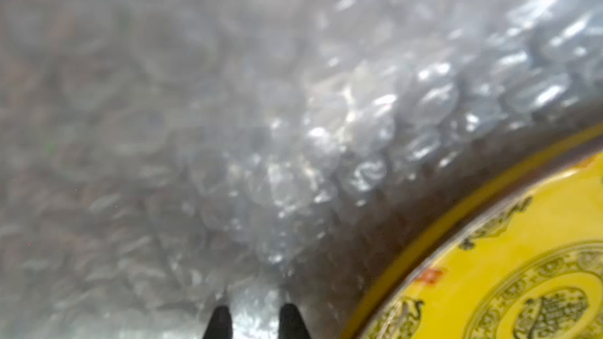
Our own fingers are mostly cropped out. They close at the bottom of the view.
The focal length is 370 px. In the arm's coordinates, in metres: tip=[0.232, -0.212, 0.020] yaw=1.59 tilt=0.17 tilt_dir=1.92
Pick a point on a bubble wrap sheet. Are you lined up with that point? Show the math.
Bubble wrap sheet: at (146, 42)
Spot straight below the gripper: (255, 306)
Gap right in the picture ≈ -0.020 m
Gap up in the picture ≈ 0.068 m
Picture right, in the arm's axes = (cos(yaw), sin(yaw)) = (cos(1.59), sin(1.59)) = (-0.019, 1.000)
Picture up, in the arm's axes = (-sin(yaw), cos(yaw)) = (-1.000, -0.019)
Move = gap right · picture right + gap up · picture up = -0.020 · (-0.019, 1.000) + 0.068 · (-1.000, -0.019) = (-0.068, -0.021) m
New position = tip + move = (0.232, -0.212) + (-0.068, -0.021) = (0.164, -0.233) m
Length of the move = √((-0.068)² + (-0.021)²) = 0.071 m
Lined up (within 0.02 m)? 0.071 ≥ 0.02, so no
